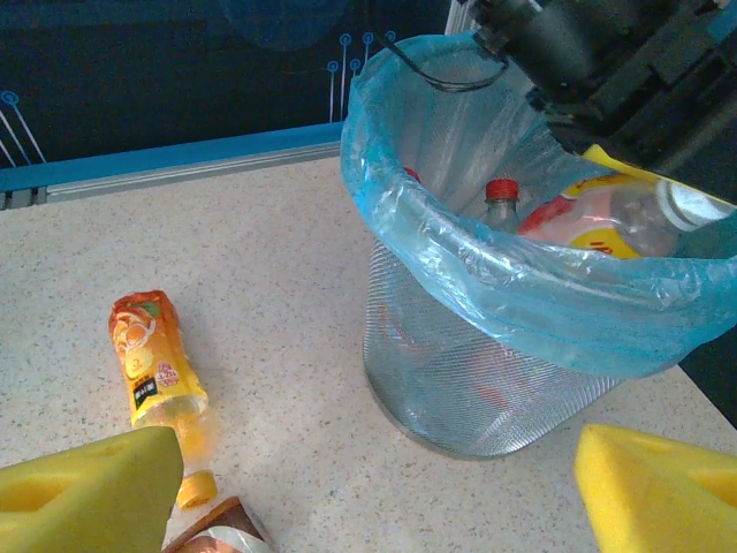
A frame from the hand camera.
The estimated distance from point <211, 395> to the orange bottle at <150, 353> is eight centimetres.
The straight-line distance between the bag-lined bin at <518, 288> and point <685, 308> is seven centimetres.
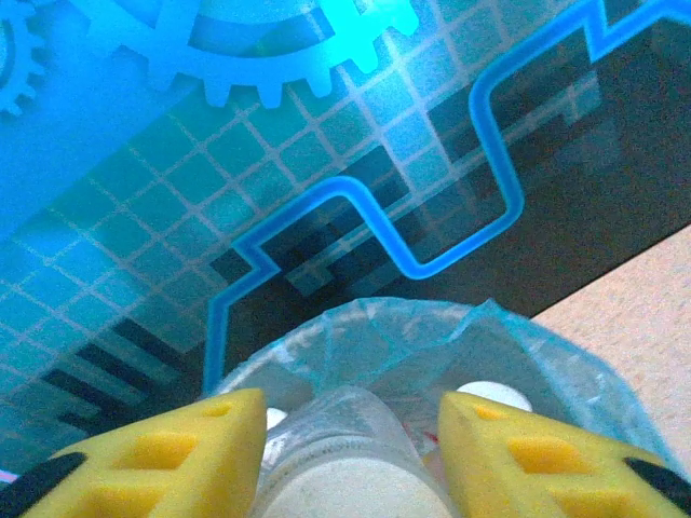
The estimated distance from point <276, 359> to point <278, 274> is fourteen centimetres.
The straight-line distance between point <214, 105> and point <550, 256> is thirty-six centimetres.
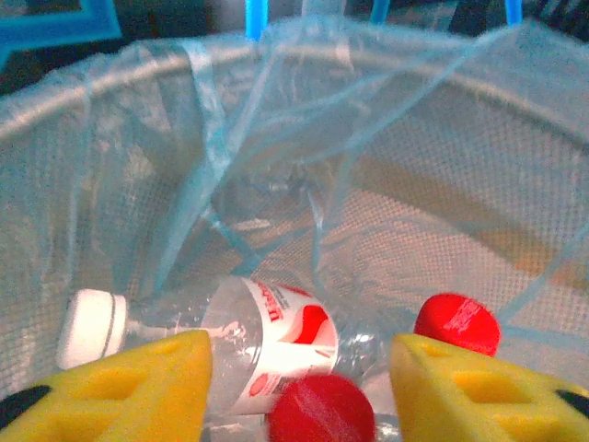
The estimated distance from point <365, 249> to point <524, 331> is ten centimetres.
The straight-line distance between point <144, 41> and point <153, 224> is fourteen centimetres.
